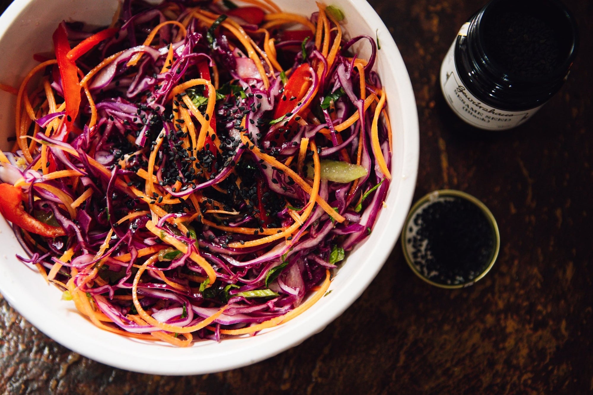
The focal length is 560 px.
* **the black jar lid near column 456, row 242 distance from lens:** 33.5 cm
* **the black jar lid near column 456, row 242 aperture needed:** 5.8 cm
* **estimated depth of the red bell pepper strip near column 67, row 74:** 27.0 cm
